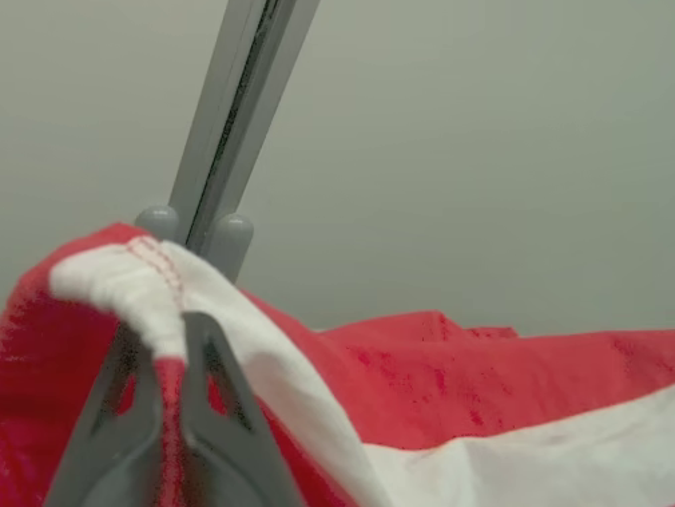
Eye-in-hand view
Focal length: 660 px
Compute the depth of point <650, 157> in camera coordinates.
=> Looks like 82.7 cm.
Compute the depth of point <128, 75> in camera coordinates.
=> Looks like 49.7 cm.
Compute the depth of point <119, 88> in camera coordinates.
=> Looks like 50.1 cm.
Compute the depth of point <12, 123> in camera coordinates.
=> Looks like 47.7 cm.
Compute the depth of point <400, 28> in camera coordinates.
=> Looks like 57.8 cm.
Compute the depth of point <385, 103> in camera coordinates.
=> Looks like 62.3 cm.
